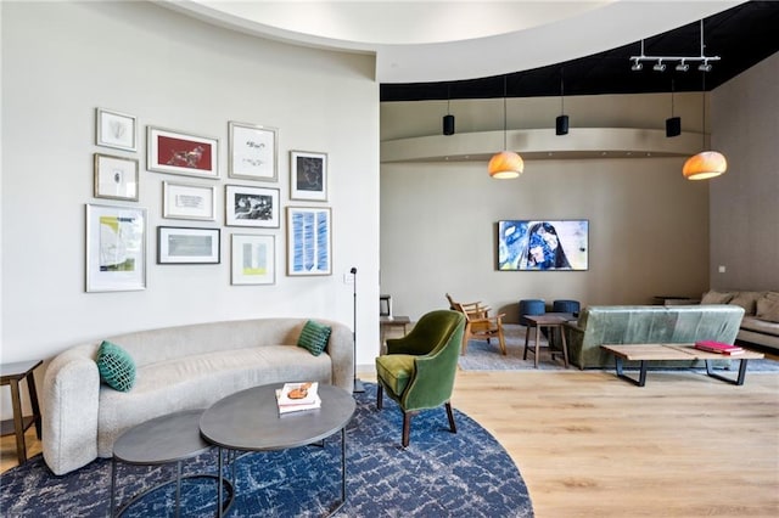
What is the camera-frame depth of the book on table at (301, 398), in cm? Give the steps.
Edge pixels: (275, 398), (320, 398)
Actual size across the line of sight ≈ 28.1 cm
Size in the image = 320 − 275 = 45 px
Focal length ≈ 340 px
Distance = focal length × actual size / size in the image = 340 × 28.1 / 45 = 212.3 cm
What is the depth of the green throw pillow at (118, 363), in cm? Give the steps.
Edge pixels: (115, 343), (115, 390)
Actual size across the line of sight ≈ 33.7 cm
Size in the image = 390 − 343 = 47 px
Distance = focal length × actual size / size in the image = 340 × 33.7 / 47 = 243.8 cm
